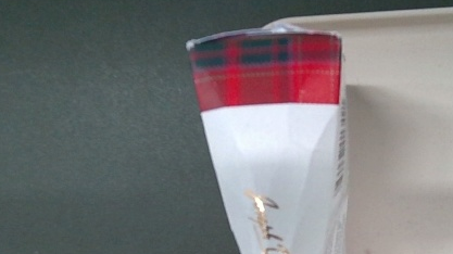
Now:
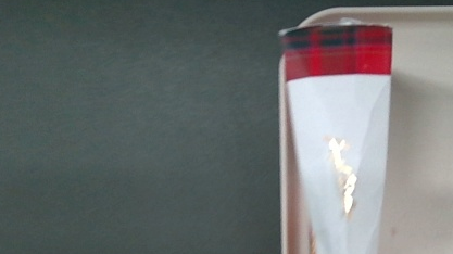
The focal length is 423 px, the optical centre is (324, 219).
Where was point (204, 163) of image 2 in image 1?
[159, 192]
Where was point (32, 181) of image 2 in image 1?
out of view
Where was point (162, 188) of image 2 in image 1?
[114, 222]
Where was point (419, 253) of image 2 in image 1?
out of view
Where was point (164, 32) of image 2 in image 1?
[104, 54]
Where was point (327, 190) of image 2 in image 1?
moved
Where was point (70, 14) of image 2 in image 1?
out of view
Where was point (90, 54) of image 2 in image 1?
[24, 83]
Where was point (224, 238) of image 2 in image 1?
out of view
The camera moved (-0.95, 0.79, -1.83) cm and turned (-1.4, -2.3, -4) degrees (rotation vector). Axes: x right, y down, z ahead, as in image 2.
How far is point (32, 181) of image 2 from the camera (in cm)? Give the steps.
Match in image 1: out of view, so can't triangulate
Estimated depth ≈ 28.1 cm
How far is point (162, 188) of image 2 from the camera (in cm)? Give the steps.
Match in image 1: (114, 222)
Lens distortion: small
Corrected for the turn = (114, 222) rotated by (1.4, 2.3, 4) degrees = (135, 198)
Disparity in x = 135 - 162 = -27 px
Pixels from centre = 135 - 324 = -189 px
Depth = (focal length * move right - pixels from centre * move ahead) / disparity = (423 * (-0.95) - (-189) * (-1.83)) / (-27) = (-401.85 - 345.87) / (-27) = -747.72 / (-27) = 27.7 cm
